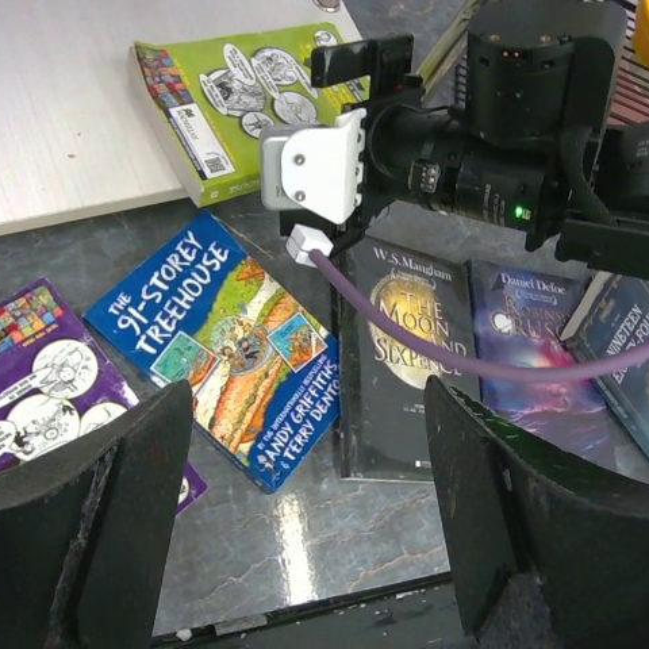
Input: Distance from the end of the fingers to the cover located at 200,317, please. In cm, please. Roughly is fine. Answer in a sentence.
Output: Measured from the fingertips, the cover located at 200,317 is 29 centimetres away.
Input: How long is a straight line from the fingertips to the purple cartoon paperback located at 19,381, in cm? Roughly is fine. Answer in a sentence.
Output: The distance from the fingertips to the purple cartoon paperback located at 19,381 is 30 centimetres.
